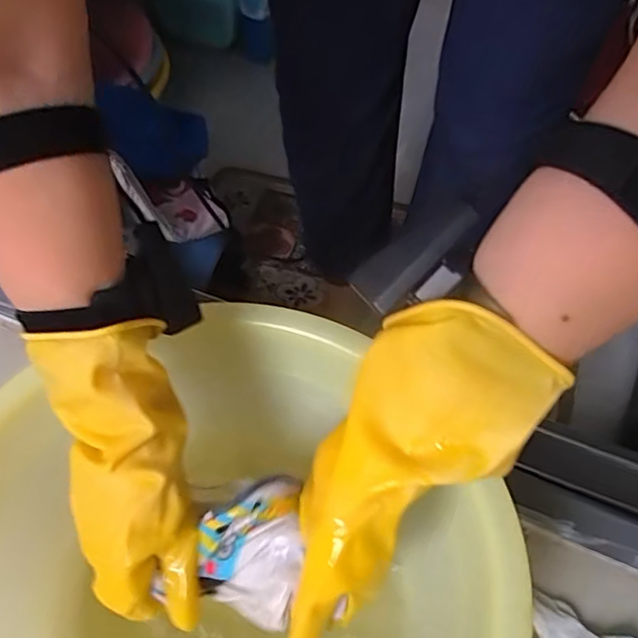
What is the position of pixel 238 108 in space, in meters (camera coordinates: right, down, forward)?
(-0.181, -0.432, 1.322)

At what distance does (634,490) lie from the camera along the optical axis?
0.630 metres

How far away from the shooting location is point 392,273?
307 mm

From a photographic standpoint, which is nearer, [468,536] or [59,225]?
[59,225]

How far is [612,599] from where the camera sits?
474mm

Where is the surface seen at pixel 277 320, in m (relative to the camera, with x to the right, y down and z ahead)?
(-0.032, 0.005, 0.429)

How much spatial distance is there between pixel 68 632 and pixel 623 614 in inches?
18.59

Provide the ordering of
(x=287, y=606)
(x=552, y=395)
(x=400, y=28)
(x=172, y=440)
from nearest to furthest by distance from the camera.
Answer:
1. (x=552, y=395)
2. (x=287, y=606)
3. (x=172, y=440)
4. (x=400, y=28)

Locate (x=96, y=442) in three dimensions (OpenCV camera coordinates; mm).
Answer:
(-136, 76, 322)

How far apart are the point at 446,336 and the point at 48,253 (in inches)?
7.81

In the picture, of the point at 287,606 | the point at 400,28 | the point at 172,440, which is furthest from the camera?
the point at 400,28

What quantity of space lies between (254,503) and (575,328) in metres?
0.206

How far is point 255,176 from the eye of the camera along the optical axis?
3.650 feet

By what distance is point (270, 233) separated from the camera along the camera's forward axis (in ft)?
3.371

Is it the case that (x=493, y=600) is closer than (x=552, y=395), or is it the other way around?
(x=552, y=395)

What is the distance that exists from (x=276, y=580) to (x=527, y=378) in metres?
0.183

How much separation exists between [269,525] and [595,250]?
22.2 cm

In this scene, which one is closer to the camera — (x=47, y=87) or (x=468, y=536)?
(x=47, y=87)

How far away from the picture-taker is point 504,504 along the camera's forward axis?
1.144 ft

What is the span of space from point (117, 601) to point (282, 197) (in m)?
0.884

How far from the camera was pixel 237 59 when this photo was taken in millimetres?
1322

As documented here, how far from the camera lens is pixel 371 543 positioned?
0.283m

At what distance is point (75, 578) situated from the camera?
0.442 metres
